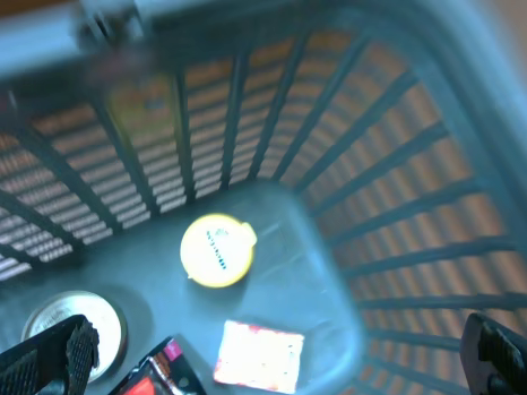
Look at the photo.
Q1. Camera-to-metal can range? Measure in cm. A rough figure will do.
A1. 34

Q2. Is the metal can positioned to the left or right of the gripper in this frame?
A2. left

